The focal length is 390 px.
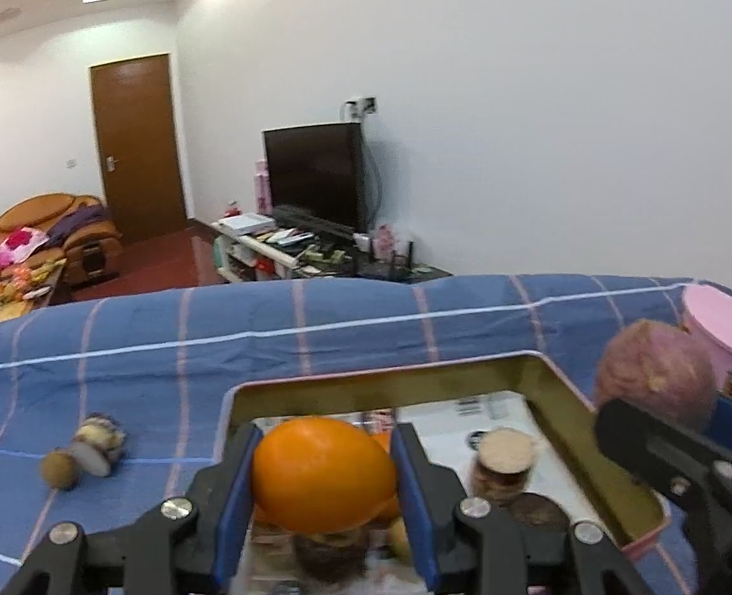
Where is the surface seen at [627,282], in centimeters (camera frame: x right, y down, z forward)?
(25.6, -2.1, 31.9)

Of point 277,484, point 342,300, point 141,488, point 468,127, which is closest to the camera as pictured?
point 277,484

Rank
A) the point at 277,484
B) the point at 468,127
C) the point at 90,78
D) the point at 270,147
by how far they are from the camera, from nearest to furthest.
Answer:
the point at 277,484 → the point at 468,127 → the point at 270,147 → the point at 90,78

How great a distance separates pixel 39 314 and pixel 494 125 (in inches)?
48.70

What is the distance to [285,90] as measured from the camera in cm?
196.1

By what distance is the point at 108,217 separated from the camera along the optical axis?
2.904 meters

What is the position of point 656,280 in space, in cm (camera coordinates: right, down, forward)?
(30.9, -2.6, 32.9)

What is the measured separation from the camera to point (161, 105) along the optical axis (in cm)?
345.2

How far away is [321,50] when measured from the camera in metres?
1.631

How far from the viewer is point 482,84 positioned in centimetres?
108.7

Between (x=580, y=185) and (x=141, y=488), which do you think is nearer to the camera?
(x=141, y=488)

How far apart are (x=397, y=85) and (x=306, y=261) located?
796 millimetres

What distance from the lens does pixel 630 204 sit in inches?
33.17

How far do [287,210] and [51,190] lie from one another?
9.615ft

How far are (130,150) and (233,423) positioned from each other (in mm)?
4312

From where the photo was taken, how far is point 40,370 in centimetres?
23.9

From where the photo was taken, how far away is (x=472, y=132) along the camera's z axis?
1188 millimetres

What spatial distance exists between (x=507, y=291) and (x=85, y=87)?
4.442 metres

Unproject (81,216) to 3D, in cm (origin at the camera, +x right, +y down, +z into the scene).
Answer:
(-243.1, -77.8, 269.1)

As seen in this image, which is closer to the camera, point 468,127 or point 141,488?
point 141,488

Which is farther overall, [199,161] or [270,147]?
[199,161]

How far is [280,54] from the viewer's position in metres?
1.904

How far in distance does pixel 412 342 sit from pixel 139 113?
172.35 inches
